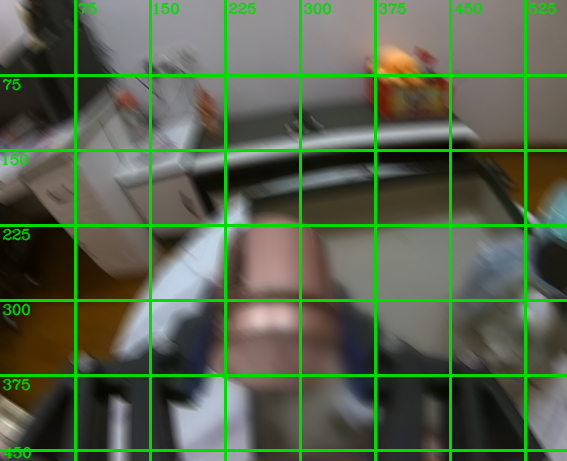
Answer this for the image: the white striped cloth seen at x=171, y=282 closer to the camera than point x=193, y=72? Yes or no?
Yes.

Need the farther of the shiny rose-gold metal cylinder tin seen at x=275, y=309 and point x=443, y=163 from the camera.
Point x=443, y=163.

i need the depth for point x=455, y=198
About 11.7 inches.

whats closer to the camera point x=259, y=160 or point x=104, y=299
Point x=259, y=160.

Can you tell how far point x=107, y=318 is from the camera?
About 41.5 inches.

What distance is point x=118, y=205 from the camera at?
About 37.9 inches.

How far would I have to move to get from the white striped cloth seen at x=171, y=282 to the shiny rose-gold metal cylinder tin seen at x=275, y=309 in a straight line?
About 9.7 inches.

